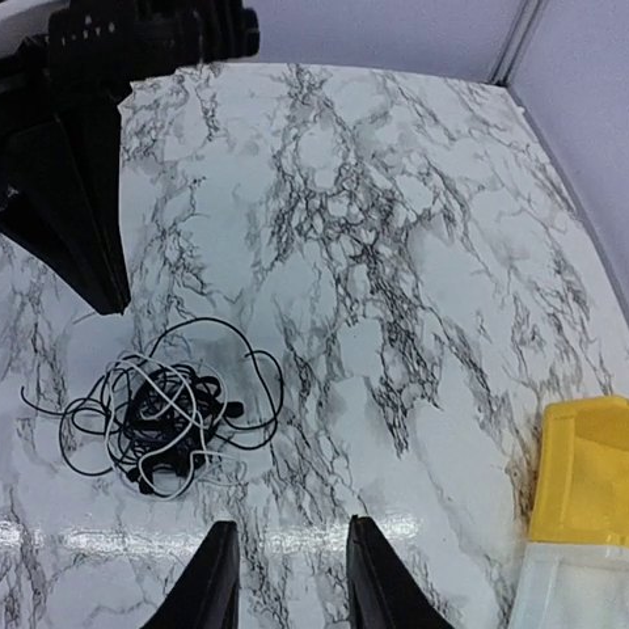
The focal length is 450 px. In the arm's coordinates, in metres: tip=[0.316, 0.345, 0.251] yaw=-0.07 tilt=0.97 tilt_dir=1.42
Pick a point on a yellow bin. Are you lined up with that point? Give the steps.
Yellow bin: at (623, 481)
Spot straight below the gripper: (258, 542)
Error right in the picture ≈ 0.350 m
Error up in the picture ≈ 0.016 m
Picture right, in the arm's axes = (cos(yaw), sin(yaw)) = (cos(-0.07), sin(-0.07)) = (0.998, -0.070)
Picture up, in the arm's axes = (-sin(yaw), cos(yaw)) = (0.070, 0.998)
Move = error right · picture right + error up · picture up = 0.350 · (0.998, -0.070) + 0.016 · (0.070, 0.998) = (0.350, -0.009) m
Goal = tip + move = (0.316, 0.345) + (0.350, -0.009) = (0.666, 0.336) m
Length of the move = √(0.350² + (-0.009)²) = 0.350 m
Lined up (within 0.02 m)? 0.350 ≥ 0.02, so no
